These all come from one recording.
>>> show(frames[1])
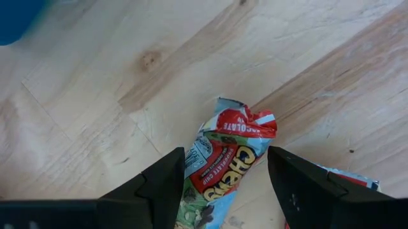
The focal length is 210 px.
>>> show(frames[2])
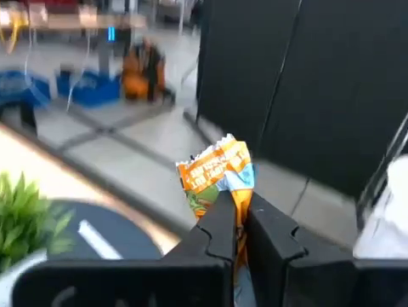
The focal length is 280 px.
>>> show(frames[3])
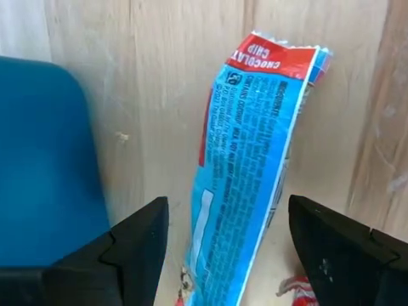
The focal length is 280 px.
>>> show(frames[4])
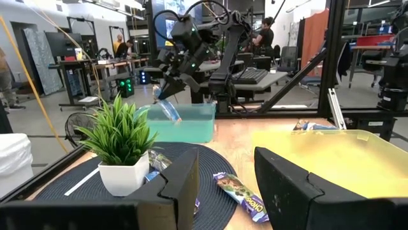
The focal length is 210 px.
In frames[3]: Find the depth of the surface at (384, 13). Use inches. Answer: ~3.7 inches
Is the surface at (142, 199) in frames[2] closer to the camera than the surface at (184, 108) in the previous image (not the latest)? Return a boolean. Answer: false
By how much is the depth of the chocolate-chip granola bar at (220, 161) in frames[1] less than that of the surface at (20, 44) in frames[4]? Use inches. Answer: 155.6 inches
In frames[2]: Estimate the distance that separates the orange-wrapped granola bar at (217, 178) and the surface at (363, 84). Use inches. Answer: ~75.4 inches
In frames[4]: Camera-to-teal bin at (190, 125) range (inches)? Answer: ~22.8 inches
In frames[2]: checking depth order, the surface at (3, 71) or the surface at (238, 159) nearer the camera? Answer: the surface at (238, 159)
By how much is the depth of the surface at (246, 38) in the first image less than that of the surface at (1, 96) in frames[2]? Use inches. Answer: 86.6 inches
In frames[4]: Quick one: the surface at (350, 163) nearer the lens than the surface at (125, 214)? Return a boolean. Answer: false
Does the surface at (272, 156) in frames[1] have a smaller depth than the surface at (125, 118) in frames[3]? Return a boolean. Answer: true
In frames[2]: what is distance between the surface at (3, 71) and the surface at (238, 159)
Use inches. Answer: ~125.7 inches
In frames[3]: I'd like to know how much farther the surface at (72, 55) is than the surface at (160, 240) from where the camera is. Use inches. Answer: ~1.7 inches
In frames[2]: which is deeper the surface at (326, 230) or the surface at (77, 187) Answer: the surface at (326, 230)
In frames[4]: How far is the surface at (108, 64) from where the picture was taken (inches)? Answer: ~142.9 inches
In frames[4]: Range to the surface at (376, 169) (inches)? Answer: ~16.3 inches
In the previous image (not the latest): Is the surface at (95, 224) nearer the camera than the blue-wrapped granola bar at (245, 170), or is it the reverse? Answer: the blue-wrapped granola bar at (245, 170)
